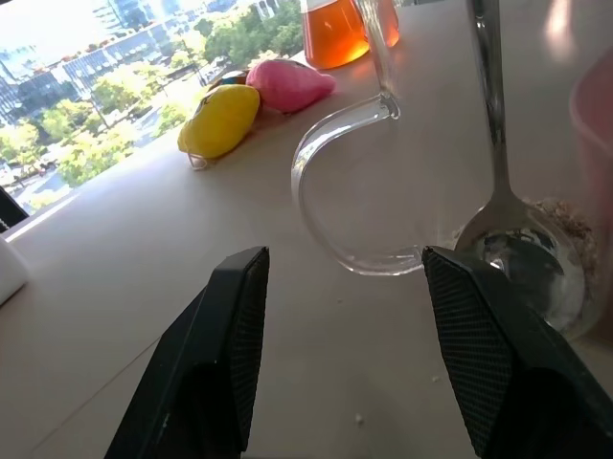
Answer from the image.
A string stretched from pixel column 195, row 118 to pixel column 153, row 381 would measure 35.0 cm.
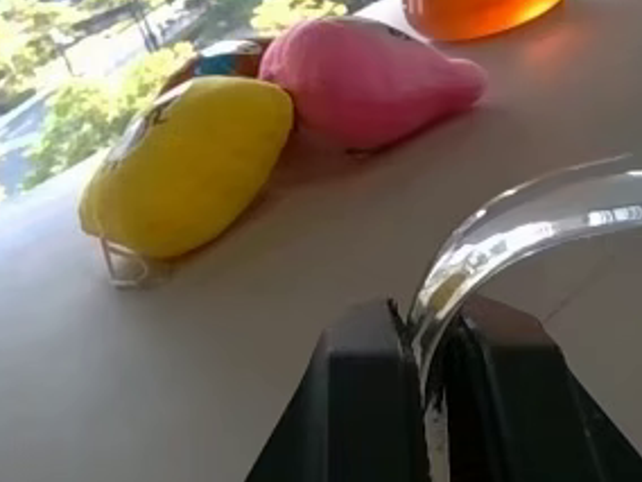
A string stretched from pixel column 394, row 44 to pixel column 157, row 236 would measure 13.1 cm.
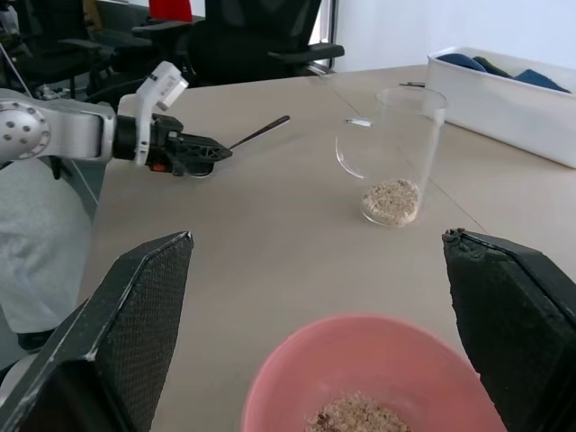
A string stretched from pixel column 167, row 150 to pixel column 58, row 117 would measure 10.8 cm.
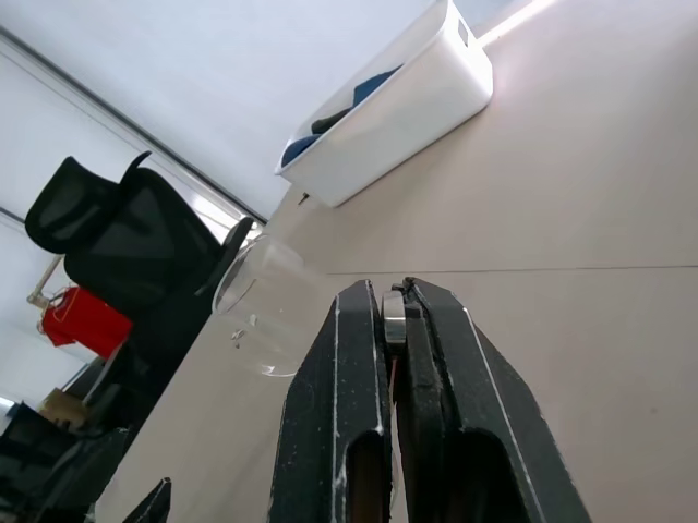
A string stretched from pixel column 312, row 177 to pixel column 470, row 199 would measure 21.9 cm.
